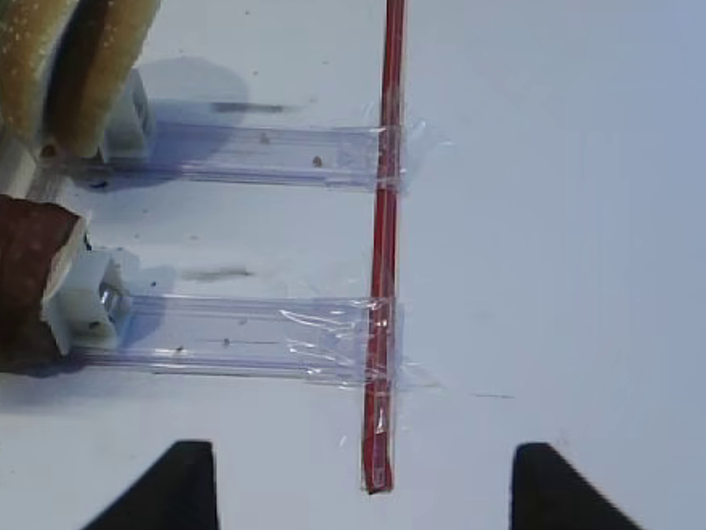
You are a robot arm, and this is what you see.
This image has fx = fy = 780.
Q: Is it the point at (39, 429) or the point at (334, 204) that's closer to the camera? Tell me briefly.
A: Closer: the point at (39, 429)
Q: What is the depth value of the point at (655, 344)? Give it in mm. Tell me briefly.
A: Roughly 315 mm.
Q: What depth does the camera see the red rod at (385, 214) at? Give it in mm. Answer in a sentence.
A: It's about 359 mm away.
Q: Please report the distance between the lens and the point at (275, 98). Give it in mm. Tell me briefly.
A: About 407 mm.
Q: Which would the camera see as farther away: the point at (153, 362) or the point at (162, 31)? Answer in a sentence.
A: The more distant is the point at (162, 31).
